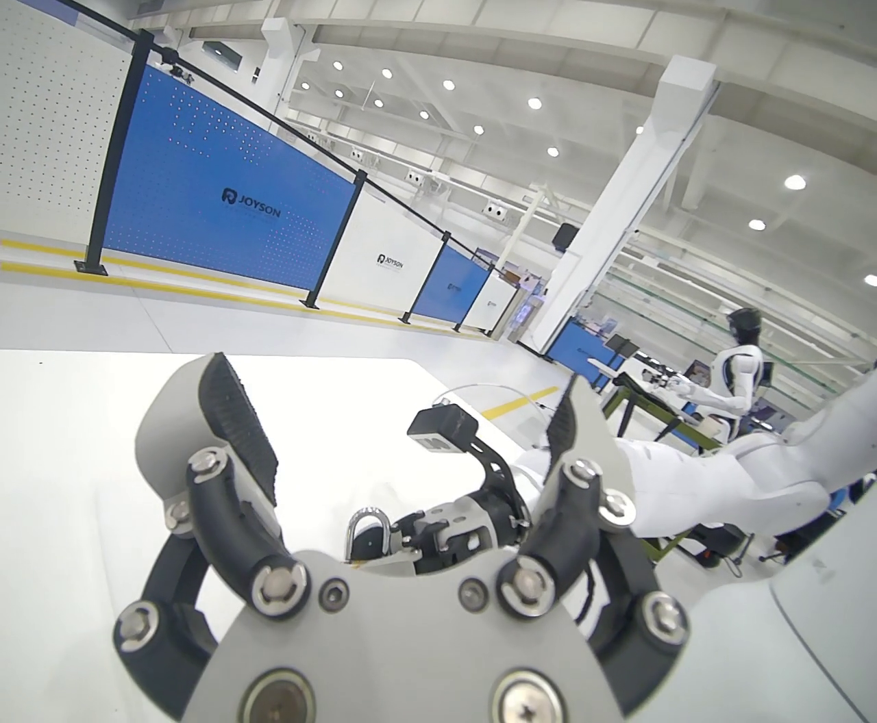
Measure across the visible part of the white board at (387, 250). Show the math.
Physical size ≈ 92.3 cm
Opposite edges: (366, 304), (403, 214)
Size in pixels = √((403 − 366)² + (304 − 214)²) = 97 px
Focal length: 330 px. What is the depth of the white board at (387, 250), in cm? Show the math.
Distance = focal length × physical size ÷ size in pixels = 330 × 92.3 ÷ 97 = 314.0 cm
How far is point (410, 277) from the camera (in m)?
3.585
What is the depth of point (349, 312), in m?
3.094
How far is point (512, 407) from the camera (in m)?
3.111
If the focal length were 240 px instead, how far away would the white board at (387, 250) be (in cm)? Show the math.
Distance = focal length × physical size ÷ size in pixels = 240 × 92.3 ÷ 97 = 228.4 cm
